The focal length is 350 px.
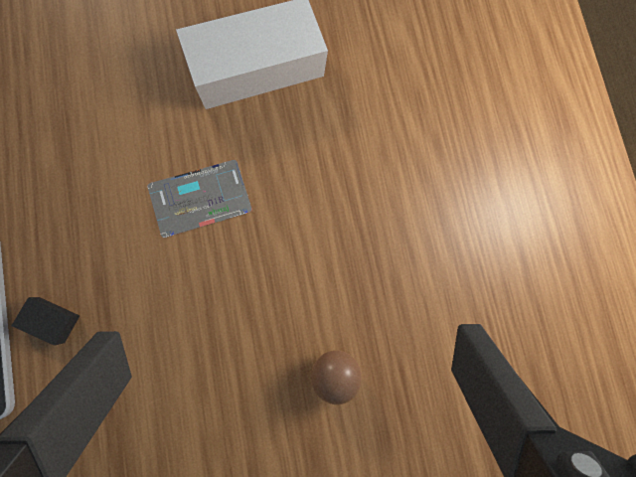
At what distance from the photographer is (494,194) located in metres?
0.35

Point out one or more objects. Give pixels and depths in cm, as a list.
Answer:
- ball [336, 377]: 27.5 cm
- block [46, 320]: 29.0 cm
- card [199, 198]: 32.8 cm

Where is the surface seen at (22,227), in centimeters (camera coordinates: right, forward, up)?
(-26.5, 31.3, 1.0)

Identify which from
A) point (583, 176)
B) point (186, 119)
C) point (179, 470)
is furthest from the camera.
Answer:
point (583, 176)

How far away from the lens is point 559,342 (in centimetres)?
33.7

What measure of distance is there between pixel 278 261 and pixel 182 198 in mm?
108

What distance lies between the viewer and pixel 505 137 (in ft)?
1.19

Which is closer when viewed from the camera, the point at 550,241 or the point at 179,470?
the point at 179,470

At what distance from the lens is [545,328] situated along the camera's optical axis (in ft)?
1.11

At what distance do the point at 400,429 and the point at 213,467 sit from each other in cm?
16.6

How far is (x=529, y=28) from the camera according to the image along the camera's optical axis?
0.39m

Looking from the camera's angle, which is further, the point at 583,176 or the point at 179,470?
the point at 583,176

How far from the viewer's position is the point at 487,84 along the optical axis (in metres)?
0.37

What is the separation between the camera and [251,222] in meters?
0.33

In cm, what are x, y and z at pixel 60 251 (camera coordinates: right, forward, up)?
(-23.1, 31.2, -1.2)

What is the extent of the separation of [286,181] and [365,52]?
0.536ft

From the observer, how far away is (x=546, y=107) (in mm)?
373

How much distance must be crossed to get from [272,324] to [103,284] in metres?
0.15
